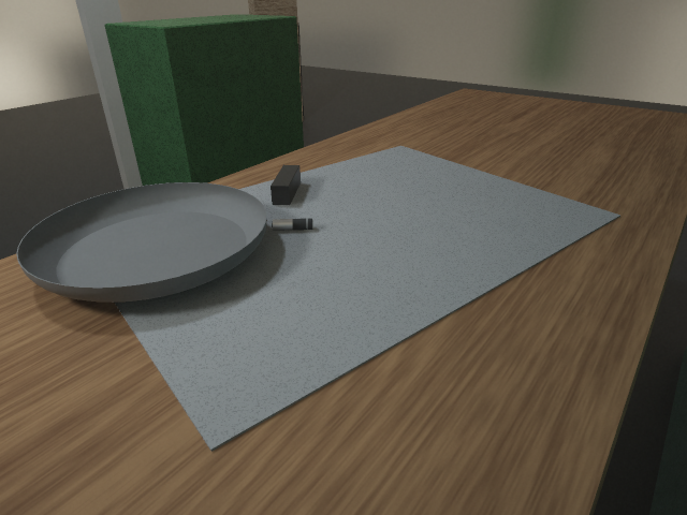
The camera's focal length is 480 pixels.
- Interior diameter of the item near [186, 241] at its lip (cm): 25.9
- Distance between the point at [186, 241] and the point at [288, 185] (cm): 16.4
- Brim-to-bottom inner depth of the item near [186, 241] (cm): 3.2
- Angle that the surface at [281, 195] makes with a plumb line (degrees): 0
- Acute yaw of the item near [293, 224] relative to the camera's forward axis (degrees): 88
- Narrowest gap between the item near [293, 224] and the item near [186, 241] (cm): 1.4
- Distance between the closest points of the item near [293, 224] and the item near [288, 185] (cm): 6.9
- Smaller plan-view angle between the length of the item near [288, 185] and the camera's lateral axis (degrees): 85
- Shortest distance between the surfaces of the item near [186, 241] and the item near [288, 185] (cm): 4.7
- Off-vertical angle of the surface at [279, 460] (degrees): 90
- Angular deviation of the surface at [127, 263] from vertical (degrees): 90
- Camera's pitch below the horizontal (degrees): 30
